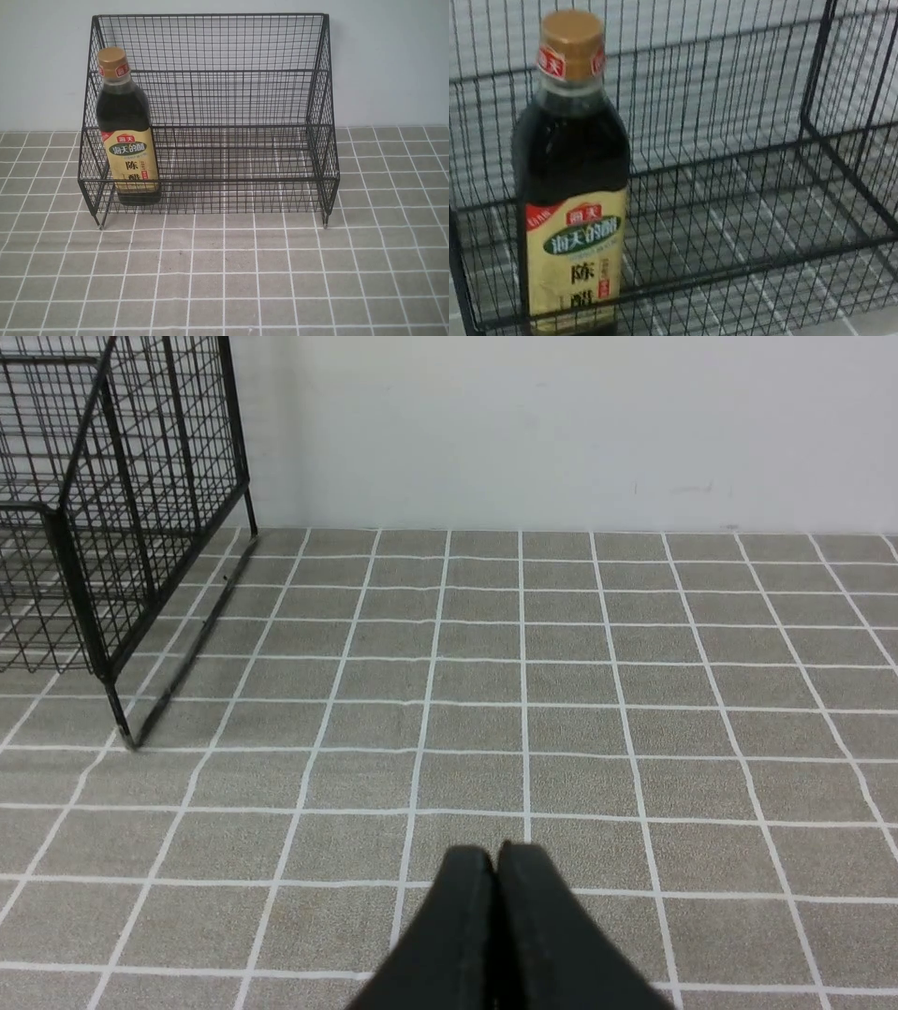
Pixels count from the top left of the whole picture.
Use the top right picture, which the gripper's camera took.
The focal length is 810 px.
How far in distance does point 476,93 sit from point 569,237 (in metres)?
0.23

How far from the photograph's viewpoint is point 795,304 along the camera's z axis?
2.197ft

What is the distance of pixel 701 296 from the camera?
66.7 cm

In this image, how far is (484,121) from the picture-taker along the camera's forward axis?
2.203 feet

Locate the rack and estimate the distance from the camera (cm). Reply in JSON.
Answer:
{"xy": [877, 174], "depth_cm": 79.6}

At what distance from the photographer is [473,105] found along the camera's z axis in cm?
65.7

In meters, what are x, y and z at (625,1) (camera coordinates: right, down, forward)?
(-0.039, -0.132, 0.662)

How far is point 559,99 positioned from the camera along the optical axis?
17.06 inches

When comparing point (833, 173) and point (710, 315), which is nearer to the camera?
point (710, 315)

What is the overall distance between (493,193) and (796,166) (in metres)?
0.29

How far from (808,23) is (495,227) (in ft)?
1.07

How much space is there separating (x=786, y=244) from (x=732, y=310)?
91 millimetres

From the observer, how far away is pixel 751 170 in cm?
79.1

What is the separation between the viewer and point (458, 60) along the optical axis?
0.63 m

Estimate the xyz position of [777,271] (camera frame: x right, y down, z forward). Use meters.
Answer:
(0.087, 0.087, 0.697)

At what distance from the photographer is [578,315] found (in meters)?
0.52

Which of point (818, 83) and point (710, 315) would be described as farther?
point (818, 83)

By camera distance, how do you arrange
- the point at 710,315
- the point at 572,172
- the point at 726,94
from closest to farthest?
the point at 572,172, the point at 710,315, the point at 726,94
